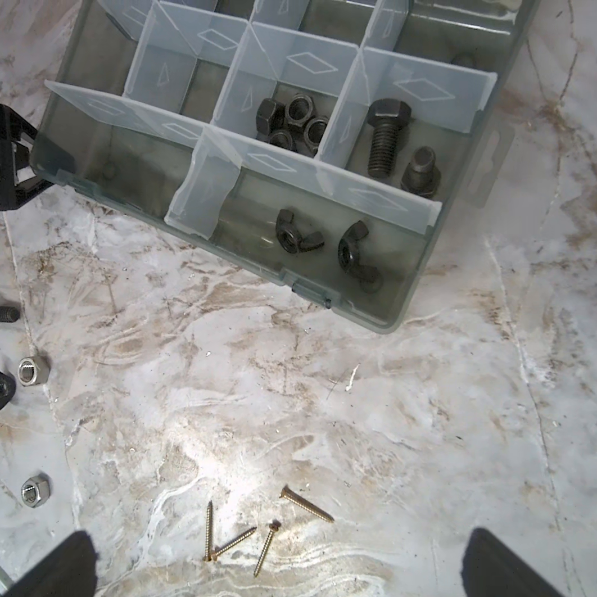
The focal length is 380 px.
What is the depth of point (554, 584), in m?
0.219
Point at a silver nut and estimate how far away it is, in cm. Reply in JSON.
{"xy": [35, 493], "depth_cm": 32.7}
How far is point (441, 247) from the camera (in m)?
0.245
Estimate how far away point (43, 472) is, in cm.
33.7
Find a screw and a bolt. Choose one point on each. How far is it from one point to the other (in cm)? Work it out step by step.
Screw: pixel (275, 525), depth ≈ 27.0 cm
Bolt: pixel (387, 113), depth ≈ 23.4 cm
Gap across the image ≈ 26.5 cm
Depth gap = 27.0 - 23.4 = 3.6 cm
Distance = sqrt(gap across the image^2 + depth gap^2) = sqrt(26.5^2 + 3.6^2) = 26.7 cm
